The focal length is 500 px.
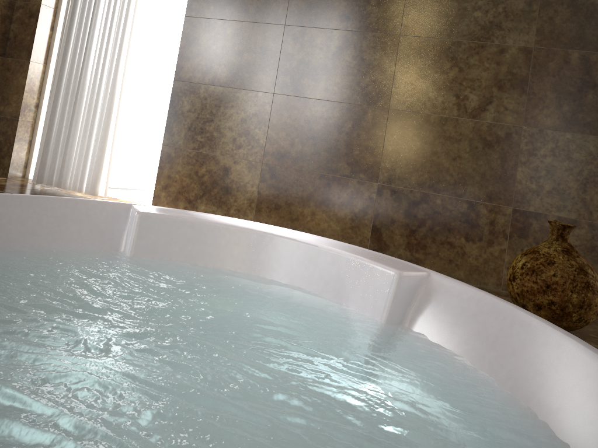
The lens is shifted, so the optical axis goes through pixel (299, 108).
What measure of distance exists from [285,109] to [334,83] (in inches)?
11.1

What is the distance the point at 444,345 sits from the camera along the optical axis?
1.19 meters

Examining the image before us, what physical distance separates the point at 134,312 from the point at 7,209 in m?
0.64

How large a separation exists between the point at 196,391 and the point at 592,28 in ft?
6.99

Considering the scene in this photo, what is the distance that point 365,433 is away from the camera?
0.77m

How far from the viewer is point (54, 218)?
152 cm

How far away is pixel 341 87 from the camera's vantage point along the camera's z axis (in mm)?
2468

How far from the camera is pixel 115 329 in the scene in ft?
3.22

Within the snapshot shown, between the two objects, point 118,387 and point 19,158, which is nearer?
point 118,387

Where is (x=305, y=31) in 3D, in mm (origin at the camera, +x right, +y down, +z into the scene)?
(31, -386, 2555)

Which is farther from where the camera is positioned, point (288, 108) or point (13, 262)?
point (288, 108)

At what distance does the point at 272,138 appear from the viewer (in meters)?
2.54

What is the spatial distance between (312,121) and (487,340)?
1488mm

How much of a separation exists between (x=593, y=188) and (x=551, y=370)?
1.38 m

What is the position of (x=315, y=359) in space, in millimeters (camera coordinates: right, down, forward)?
(33, 501, 1006)

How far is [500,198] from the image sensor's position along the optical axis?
2.21 metres

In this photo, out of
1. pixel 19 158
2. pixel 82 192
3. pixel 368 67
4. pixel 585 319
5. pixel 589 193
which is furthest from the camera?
pixel 19 158

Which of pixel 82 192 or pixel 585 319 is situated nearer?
pixel 585 319

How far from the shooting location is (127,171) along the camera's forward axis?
11.6 ft

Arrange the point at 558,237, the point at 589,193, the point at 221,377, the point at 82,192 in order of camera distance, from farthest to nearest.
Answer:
the point at 82,192 > the point at 589,193 > the point at 558,237 > the point at 221,377

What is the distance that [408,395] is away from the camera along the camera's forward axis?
0.91 metres

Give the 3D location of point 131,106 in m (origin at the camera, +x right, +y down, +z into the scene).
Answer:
(-1.17, -0.01, 3.53)

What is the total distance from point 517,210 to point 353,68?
97 cm
